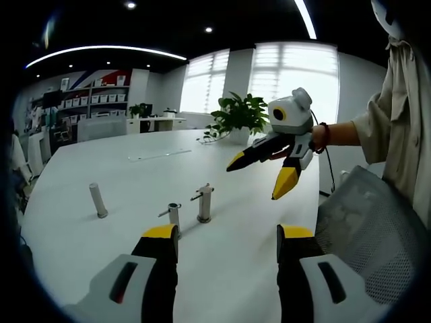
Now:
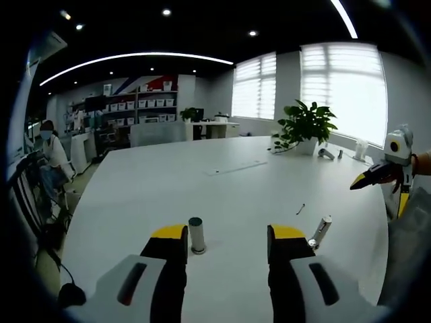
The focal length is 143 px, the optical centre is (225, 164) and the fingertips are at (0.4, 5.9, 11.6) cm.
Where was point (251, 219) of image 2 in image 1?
[157, 196]
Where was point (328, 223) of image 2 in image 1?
[207, 193]
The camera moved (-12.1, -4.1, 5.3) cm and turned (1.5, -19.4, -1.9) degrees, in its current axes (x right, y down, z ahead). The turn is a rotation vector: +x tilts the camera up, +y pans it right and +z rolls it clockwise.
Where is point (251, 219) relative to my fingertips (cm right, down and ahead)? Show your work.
Same point in image 1: (157, 196)
Lens distortion: too large to triangulate
Estimated depth: about 28.0 cm
Right of the camera: about 5.5 cm
Down from the camera: about 11.5 cm
Offset = (right, down, depth) - fingertips = (5.5, 11.5, 28.0) - (0.4, 5.9, 11.6) = (5.1, 5.6, 16.4) cm
Would closing now pinch that exact spot? no
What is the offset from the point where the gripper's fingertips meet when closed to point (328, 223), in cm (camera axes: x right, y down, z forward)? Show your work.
Same point in image 1: (207, 193)
Lens distortion: too large to triangulate
Estimated depth: about 16.8 cm
Right of the camera: about 16.5 cm
Down from the camera: about 9.5 cm
Offset = (right, down, depth) - fingertips = (16.5, 9.5, 16.8) - (0.4, 5.9, 11.6) = (16.1, 3.6, 5.2) cm
Would closing now pinch that exact spot? no
